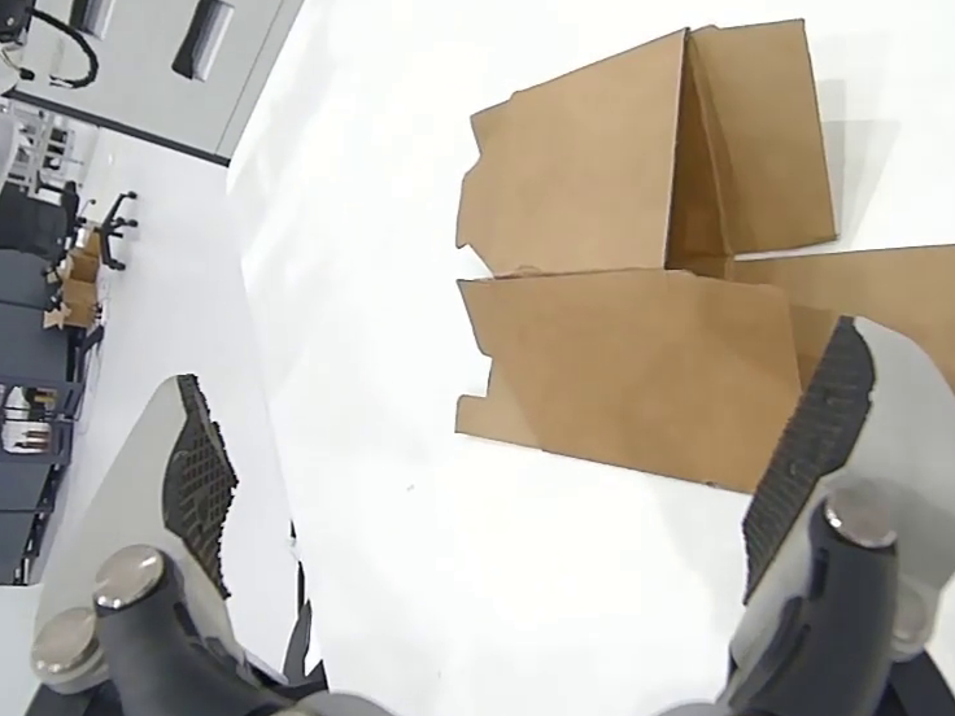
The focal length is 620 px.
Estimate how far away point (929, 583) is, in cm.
8.2
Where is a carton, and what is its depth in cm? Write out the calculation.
Location: (618, 193)
Edge pixels: (719, 486), (805, 36)
Size in pixels = sqrt((805 - 719)**2 + (486 - 36)**2) = 458 px
Actual size ~ 14.0 cm
Depth = focal length * actual size / size in pixels = 620 * 14.0 / 458 = 19.0 cm
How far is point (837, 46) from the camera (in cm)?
20.0
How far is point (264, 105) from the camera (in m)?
0.623
